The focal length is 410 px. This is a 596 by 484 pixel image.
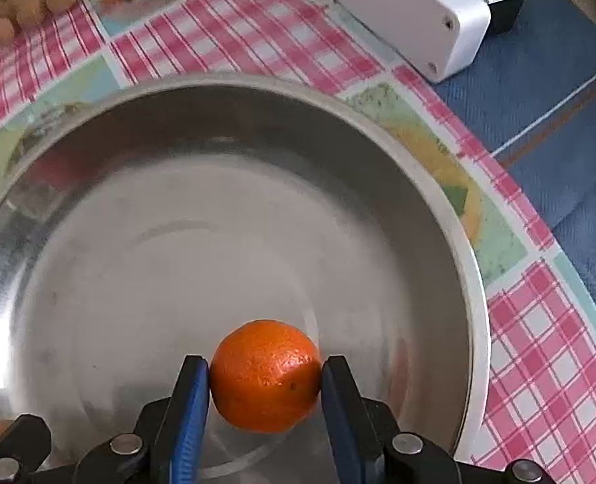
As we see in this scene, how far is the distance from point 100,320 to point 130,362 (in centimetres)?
2.5

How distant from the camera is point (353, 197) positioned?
6.66 inches

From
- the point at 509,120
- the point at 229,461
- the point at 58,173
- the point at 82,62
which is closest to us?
the point at 229,461

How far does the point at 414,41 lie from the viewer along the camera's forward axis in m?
0.192

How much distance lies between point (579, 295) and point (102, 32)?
318 mm

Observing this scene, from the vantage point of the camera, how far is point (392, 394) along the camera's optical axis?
14.9 cm

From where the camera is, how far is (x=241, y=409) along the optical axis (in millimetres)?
114

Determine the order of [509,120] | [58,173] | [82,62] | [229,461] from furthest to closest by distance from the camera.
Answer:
[82,62] → [509,120] → [58,173] → [229,461]

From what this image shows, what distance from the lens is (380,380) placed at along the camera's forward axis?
15.3 centimetres

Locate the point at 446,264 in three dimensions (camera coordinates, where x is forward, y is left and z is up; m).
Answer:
(0.140, -0.053, -0.008)

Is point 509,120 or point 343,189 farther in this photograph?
point 509,120

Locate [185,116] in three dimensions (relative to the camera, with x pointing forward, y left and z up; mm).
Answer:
(177, 51, 59)

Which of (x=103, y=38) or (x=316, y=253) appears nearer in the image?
(x=316, y=253)

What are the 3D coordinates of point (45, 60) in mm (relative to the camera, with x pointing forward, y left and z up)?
(223, 171, 130)

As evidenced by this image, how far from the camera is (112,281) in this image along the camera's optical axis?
0.174 meters

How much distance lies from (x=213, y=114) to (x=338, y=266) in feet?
0.286

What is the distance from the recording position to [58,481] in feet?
0.208

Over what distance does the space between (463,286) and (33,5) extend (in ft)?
1.129

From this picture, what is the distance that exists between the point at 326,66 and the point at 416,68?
0.050 metres

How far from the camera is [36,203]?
169 mm

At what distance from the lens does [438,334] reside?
0.142 m

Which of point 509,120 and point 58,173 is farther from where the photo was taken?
point 509,120

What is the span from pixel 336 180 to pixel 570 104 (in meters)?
0.160
